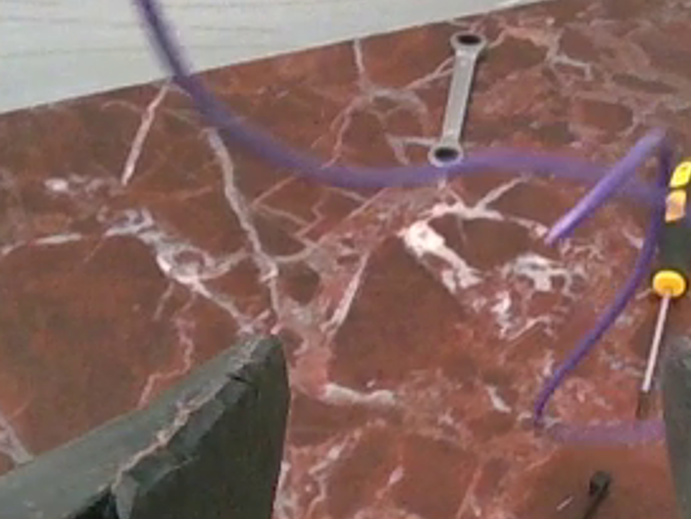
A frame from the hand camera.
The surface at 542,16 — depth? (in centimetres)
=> 63 centimetres.
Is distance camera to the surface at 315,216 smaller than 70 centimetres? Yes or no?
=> Yes.
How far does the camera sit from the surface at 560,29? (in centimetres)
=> 62 centimetres.
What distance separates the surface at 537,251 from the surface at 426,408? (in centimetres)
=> 11 centimetres.
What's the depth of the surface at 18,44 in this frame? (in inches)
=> 24 inches.
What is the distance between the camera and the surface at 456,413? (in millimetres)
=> 391 millimetres.
